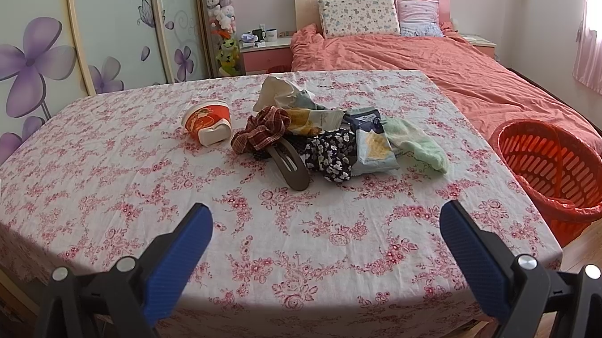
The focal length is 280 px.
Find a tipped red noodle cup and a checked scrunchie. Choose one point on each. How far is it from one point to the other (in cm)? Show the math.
Tipped red noodle cup: at (206, 120), depth ≈ 42.4 cm
Checked scrunchie: at (262, 132), depth ≈ 37.6 cm
Gap across the image ≈ 11.1 cm
Depth gap = 42.4 - 37.6 = 4.8 cm
Straight-line distance = √(gap across the image² + depth gap²) = √(11.1² + 4.8²) = 12.1 cm
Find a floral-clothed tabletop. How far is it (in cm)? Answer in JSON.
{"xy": [118, 196], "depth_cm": 30.4}
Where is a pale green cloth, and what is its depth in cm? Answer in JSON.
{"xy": [420, 142], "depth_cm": 37.2}
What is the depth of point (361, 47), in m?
1.886
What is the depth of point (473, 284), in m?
0.078
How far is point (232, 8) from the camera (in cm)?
210.9
